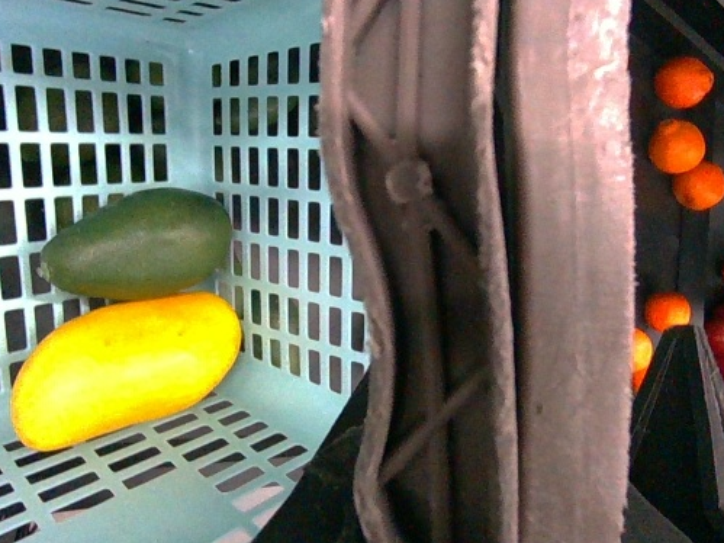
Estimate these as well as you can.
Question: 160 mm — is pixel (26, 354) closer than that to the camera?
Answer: no

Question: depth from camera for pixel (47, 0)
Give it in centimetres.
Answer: approx. 26.2 cm

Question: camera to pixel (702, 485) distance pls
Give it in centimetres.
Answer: approx. 18.0 cm

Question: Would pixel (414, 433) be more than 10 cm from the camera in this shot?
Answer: no

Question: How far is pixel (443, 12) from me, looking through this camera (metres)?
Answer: approx. 0.068 m

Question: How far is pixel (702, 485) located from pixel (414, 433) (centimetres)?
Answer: approx. 15.7 cm

